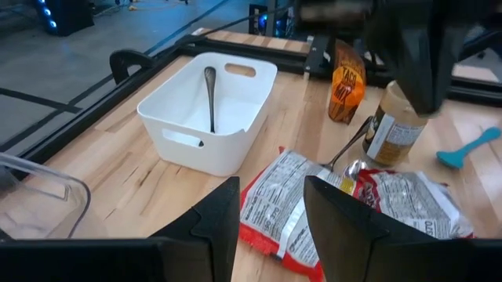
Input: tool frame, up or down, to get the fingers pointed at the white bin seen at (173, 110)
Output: Down.
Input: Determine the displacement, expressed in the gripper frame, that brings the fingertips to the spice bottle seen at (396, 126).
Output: 16.2 cm right / 2.9 cm down / 19.6 cm forward.
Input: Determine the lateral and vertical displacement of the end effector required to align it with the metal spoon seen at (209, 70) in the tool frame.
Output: 8.6 cm left / 2.3 cm up.
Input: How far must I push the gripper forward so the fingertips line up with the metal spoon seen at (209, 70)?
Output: Around 36.0 cm.
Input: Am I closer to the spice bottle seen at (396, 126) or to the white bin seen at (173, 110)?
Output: The spice bottle.
